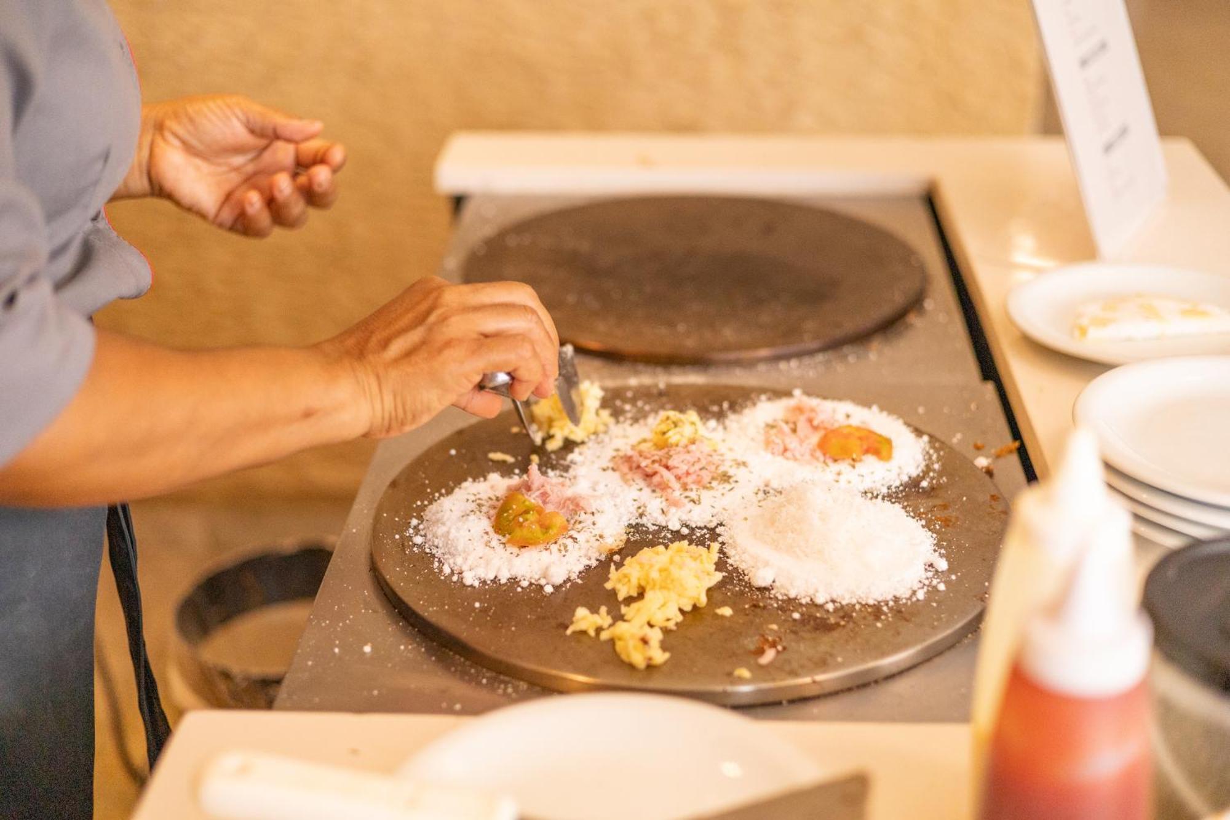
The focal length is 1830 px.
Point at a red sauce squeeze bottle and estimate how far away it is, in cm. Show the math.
Pixel: (1077, 697)
Opposite edges: (1053, 817), (1119, 507)
Size in the image = sqrt((1119 - 1053)^2 + (817 - 507)^2) = 317 px
Physical size: about 14.7 cm
Distance = focal length * physical size / size in the image = 1830 * 14.7 / 317 = 84.9 cm
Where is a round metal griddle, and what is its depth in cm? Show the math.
Pixel: (701, 632)
Opposite edges: (376, 573), (981, 602)
Size in the image = sqrt((981 - 376)^2 + (602 - 573)^2) = 606 px
Physical size: about 38.5 cm
Distance = focal length * physical size / size in the image = 1830 * 38.5 / 606 = 116.3 cm
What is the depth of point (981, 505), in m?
1.281
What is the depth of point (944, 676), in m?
1.132
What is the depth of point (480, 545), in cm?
123.1
